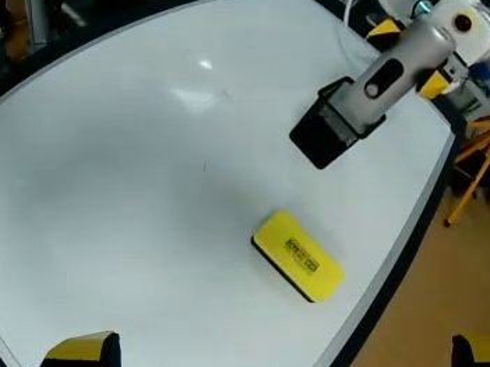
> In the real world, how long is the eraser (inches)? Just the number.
4.4
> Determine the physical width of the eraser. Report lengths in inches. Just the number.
2.1
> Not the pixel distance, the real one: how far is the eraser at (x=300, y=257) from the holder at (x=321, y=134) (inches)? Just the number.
6.3
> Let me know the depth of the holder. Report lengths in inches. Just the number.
14.6
